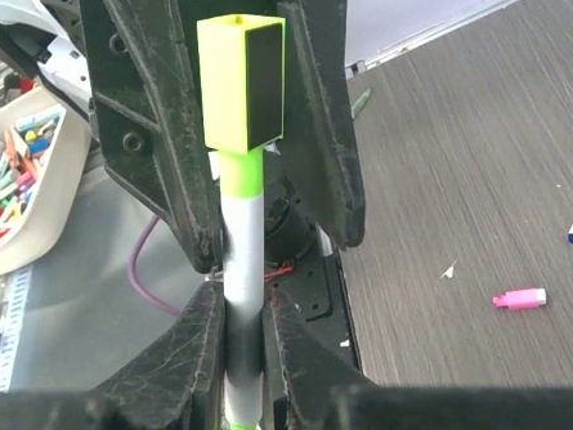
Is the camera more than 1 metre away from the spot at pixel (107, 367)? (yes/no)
no
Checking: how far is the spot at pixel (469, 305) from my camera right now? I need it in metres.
around 0.499 metres
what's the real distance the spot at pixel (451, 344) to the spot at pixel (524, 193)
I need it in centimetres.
around 16.2 centimetres
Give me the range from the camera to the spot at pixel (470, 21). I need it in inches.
around 27.4 inches
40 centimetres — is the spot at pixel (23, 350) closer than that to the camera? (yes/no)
no
